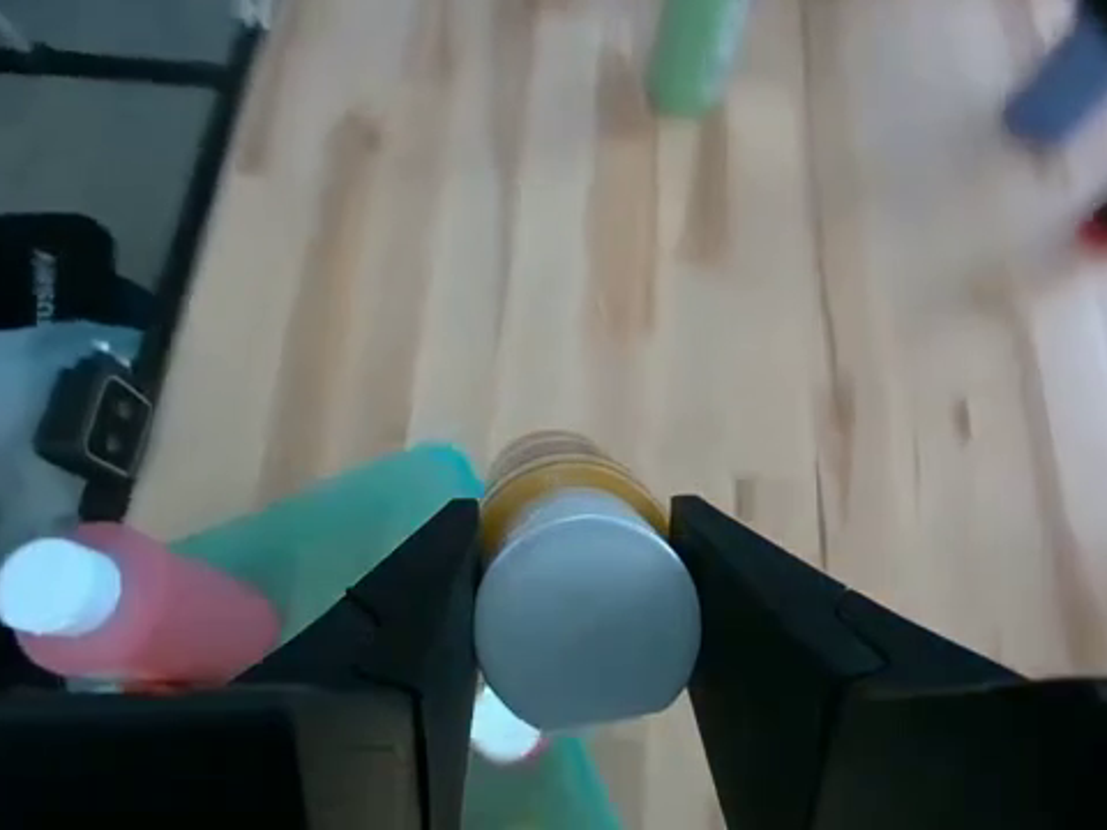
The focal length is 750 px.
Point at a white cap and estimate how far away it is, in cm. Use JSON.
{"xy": [56, 579], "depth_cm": 22.0}
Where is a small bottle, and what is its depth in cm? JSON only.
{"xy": [683, 42], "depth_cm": 44.2}
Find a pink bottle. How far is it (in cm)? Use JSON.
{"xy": [123, 612], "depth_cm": 23.8}
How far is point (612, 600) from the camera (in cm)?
8.6
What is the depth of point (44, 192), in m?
1.480
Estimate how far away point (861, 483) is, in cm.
40.1
